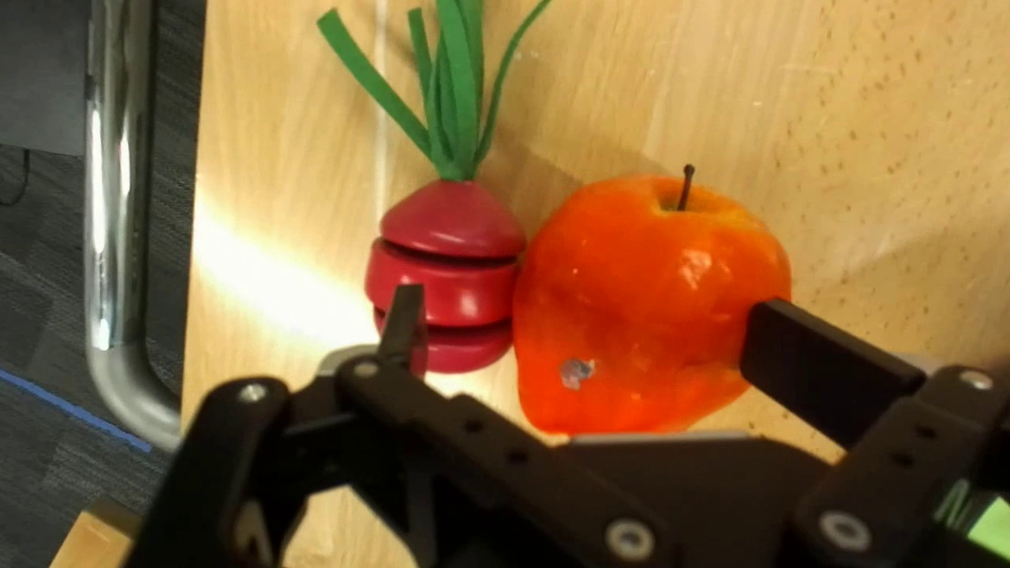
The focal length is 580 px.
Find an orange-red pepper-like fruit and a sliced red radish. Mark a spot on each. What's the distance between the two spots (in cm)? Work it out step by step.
Orange-red pepper-like fruit: pixel (646, 268), depth ≈ 14.3 cm
Sliced red radish: pixel (446, 284), depth ≈ 16.9 cm
Offset in the image plane ≈ 5.2 cm
Depth offset = 16.9 - 14.3 = 2.6 cm
Distance = sqrt(offset in the image plane^2 + depth offset^2) = sqrt(5.2^2 + 2.6^2) = 5.8 cm
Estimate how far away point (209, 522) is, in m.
0.07
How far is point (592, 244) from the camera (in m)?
0.15
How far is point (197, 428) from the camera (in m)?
0.09
